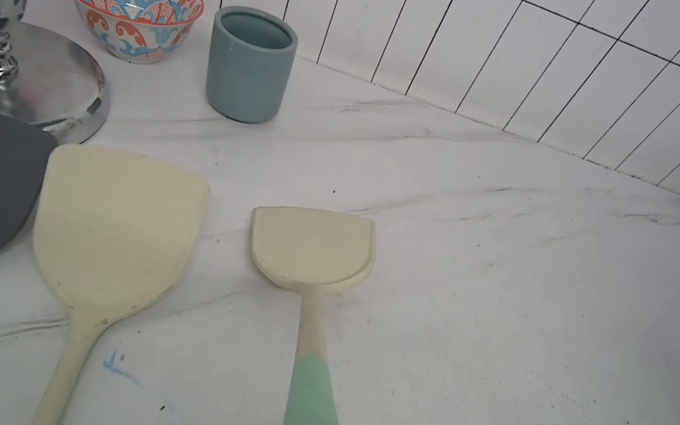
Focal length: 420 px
As for the spot at x=568, y=337 and the wide cream spatula at x=122, y=219, the farther away is the spot at x=568, y=337.
As for the spot at x=622, y=50 and the spot at x=345, y=372, the farther away is the spot at x=622, y=50.
As for the spot at x=361, y=153 and the spot at x=546, y=336, the farther away is the spot at x=361, y=153.
From where the picture was taken, the spot at x=374, y=191 is about sixteen inches away.
The spot at x=116, y=43 is at a depth of fourteen inches.
The distance separating the spot at x=345, y=372 and the wide cream spatula at x=122, y=219 is roughly six inches.
